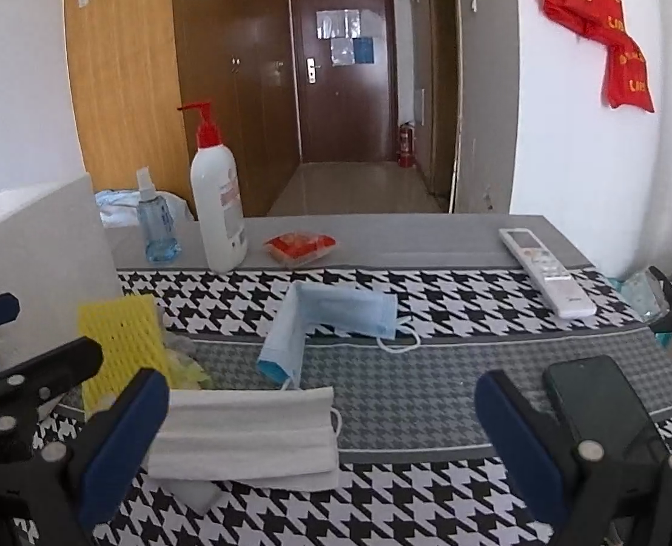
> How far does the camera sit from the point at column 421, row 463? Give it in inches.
The camera is separated from the point at column 421, row 463 by 8 inches.
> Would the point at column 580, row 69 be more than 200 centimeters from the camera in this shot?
no
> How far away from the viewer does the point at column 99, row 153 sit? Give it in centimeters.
The depth of the point at column 99, row 153 is 138 centimeters.
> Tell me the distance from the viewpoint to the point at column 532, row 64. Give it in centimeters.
From where the picture was taken, the point at column 532, row 64 is about 101 centimeters away.
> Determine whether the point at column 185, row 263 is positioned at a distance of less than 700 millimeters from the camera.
yes
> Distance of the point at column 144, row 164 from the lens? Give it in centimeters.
The point at column 144, row 164 has a depth from the camera of 140 centimeters.
